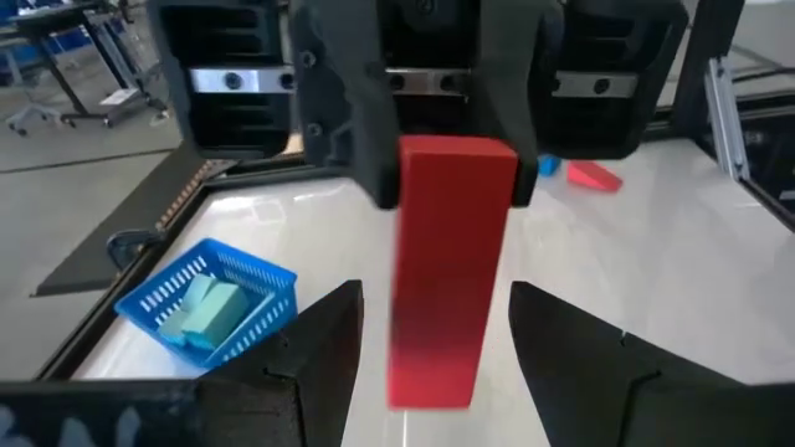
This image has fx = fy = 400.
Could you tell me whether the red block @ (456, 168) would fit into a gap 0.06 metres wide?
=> Yep.
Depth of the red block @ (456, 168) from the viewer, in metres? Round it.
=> 0.08 metres.
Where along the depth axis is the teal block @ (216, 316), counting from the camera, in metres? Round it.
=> 0.39 metres.
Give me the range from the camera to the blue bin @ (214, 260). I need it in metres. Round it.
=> 0.46 metres.
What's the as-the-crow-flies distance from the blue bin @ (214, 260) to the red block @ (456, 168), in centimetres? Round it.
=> 44 centimetres.
